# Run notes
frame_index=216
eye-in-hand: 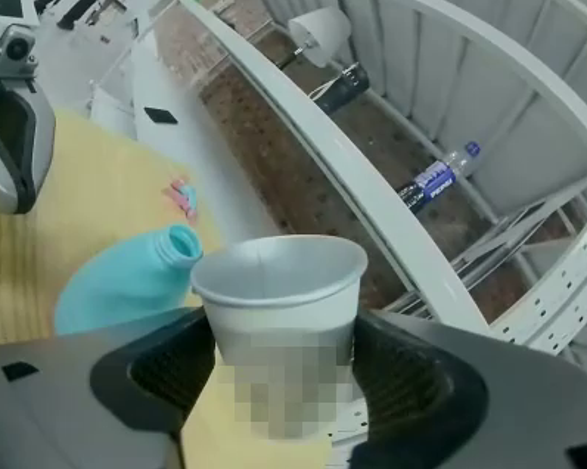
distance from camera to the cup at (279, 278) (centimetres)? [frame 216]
11 cm.
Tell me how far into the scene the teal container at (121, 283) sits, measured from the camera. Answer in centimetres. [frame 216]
10 cm.
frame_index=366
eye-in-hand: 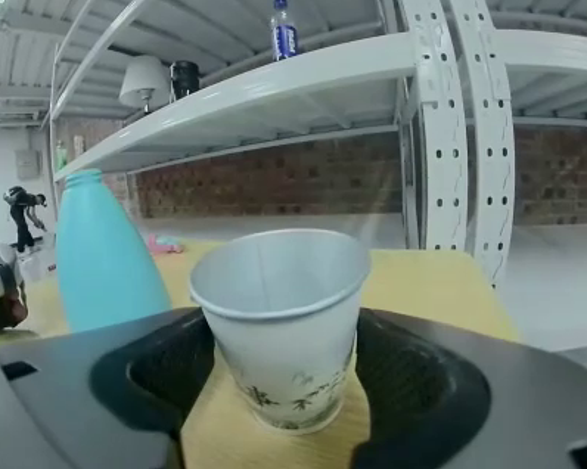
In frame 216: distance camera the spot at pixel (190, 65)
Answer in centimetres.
159 cm.
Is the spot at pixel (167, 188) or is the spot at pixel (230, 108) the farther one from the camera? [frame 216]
The spot at pixel (230, 108).
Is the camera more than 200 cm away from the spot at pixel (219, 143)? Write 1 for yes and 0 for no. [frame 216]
0
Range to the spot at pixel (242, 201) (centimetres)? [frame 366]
118 cm.
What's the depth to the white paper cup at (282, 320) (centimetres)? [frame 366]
6 cm.
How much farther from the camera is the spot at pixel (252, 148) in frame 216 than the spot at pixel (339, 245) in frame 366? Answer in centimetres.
112 cm.
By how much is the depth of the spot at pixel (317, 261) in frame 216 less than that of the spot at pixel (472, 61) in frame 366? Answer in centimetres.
7 cm.
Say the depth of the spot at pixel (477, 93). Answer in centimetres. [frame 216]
43 cm.
